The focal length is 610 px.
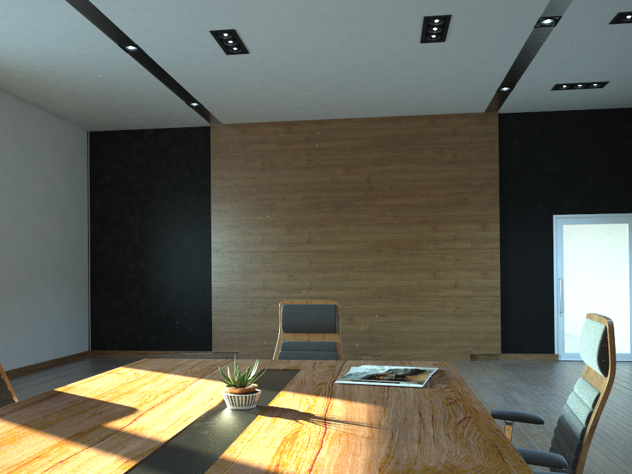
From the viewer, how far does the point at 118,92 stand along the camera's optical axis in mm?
8017

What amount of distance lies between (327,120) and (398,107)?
3.87 feet

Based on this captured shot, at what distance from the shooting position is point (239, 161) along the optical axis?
9.63 metres

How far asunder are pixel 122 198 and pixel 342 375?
7878 mm

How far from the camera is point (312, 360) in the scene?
11.2 ft

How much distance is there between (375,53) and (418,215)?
314cm

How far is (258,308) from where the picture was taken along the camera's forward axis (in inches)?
372

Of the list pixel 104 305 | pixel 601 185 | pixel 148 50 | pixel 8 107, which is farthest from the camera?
pixel 104 305

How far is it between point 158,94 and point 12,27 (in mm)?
2356

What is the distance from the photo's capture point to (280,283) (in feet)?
30.9

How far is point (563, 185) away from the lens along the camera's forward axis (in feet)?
29.9

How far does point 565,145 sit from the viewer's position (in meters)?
9.16

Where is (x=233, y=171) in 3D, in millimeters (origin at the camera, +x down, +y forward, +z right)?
(-1034, 9630, -1304)

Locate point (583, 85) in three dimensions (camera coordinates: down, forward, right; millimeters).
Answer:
(-1951, 8039, 3466)

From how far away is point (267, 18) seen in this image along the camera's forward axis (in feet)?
19.1

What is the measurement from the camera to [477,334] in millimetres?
9029

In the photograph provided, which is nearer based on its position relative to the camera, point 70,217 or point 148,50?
point 148,50

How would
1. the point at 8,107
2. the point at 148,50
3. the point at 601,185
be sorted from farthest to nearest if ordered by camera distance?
1. the point at 601,185
2. the point at 8,107
3. the point at 148,50

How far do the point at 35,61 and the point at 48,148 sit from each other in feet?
7.45

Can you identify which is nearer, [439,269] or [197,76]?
[197,76]

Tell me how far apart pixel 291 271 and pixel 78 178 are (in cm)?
373

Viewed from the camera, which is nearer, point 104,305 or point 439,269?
point 439,269

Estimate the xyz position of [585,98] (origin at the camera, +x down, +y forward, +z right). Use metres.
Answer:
(-1.91, 8.57, 3.72)
